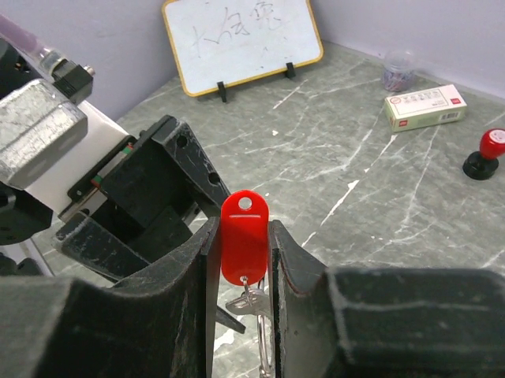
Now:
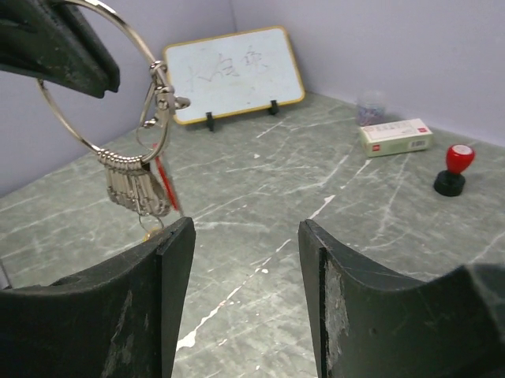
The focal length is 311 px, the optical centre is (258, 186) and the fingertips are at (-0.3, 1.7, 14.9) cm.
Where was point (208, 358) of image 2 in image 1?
[247, 354]
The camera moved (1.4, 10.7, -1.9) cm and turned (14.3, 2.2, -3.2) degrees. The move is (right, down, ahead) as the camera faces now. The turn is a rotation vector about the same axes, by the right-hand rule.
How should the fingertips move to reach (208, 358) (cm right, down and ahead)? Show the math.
Match in image 1: (247, 354)
Lens distortion: small
Corrected for the turn = (247, 354) rotated by (-14.3, -2.2, 3.2) degrees = (218, 472)
Parallax in y = 472 − 358 = 114 px
Pixels from centre = 472 − 186 = 286 px
Depth = (focal length × move down − pixels from centre × move ahead) / parallax = (311 × 10.7 − 286 × (-1.9)) / 114 = (3327.7 − (-543.4)) / 114 = 3871.1 / 114 = 34.0 cm
Right of the camera ≈ -5.5 cm
Down from the camera ≈ 19.1 cm
Offset = (right, down, depth) − fingertips = (-5.5, 19.1, 34.0) − (-0.3, 1.7, 14.9) = (-5.2, 17.4, 19.1) cm
Is that point where the fingertips would close? no
